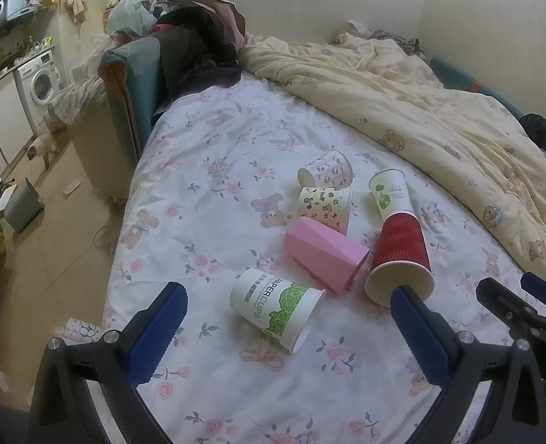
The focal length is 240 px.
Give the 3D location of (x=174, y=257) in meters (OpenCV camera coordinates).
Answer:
(-0.125, 0.045, 0.285)

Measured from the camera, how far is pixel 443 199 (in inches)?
15.94

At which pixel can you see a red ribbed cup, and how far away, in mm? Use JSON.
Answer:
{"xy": [402, 261], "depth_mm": 228}

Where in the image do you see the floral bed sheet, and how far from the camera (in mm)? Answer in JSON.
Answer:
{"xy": [217, 208], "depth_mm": 351}

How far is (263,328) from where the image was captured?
21.7 centimetres

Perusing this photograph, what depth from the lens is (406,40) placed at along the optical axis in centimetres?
110.9

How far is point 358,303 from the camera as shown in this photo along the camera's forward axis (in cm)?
28.2

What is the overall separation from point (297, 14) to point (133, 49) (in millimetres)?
1213

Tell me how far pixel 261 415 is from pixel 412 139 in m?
0.564

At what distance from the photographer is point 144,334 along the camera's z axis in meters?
0.073

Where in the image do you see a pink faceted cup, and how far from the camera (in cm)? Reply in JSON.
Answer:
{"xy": [326, 253], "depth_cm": 26.6}

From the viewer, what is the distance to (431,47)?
101.9cm

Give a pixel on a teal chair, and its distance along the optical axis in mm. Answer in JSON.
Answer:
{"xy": [130, 79], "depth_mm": 338}

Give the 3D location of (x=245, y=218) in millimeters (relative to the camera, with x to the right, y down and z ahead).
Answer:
(-41, -6, 348)

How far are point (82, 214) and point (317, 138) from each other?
1.110 metres

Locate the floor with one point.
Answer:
[45, 247]

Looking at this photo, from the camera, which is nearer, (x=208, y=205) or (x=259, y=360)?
(x=259, y=360)

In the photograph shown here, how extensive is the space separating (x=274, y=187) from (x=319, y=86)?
1.263 feet

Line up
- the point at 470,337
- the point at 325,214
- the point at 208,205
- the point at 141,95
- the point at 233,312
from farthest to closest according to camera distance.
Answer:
the point at 141,95 > the point at 208,205 > the point at 325,214 > the point at 233,312 > the point at 470,337

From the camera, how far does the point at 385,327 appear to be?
0.847 ft

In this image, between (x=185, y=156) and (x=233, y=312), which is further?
(x=185, y=156)

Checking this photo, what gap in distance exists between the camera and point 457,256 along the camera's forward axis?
12.73 inches
